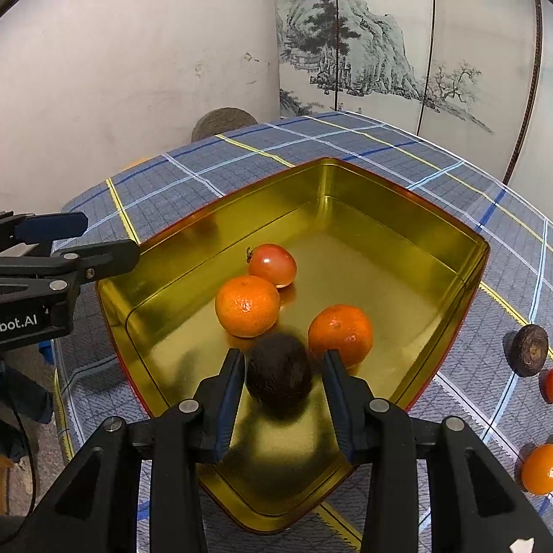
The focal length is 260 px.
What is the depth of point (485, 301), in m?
0.179
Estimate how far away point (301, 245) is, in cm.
22.1
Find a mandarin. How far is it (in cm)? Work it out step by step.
Pixel: (247, 302)
Edge pixels: (215, 306), (279, 306)
Span in the image = 279 − 215 = 64 px
Physical span ≈ 3.8 cm
Depth = focal length × physical span ÷ span in the image = 260 × 3.8 ÷ 64 = 15.4 cm
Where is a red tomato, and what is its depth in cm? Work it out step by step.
Pixel: (271, 262)
Edge pixels: (247, 252), (295, 275)
Span in the image = √((295 − 247)² + (275 − 252)²) = 53 px
Physical span ≈ 3.8 cm
Depth = focal length × physical span ÷ span in the image = 260 × 3.8 ÷ 53 = 18.6 cm
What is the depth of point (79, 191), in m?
1.105
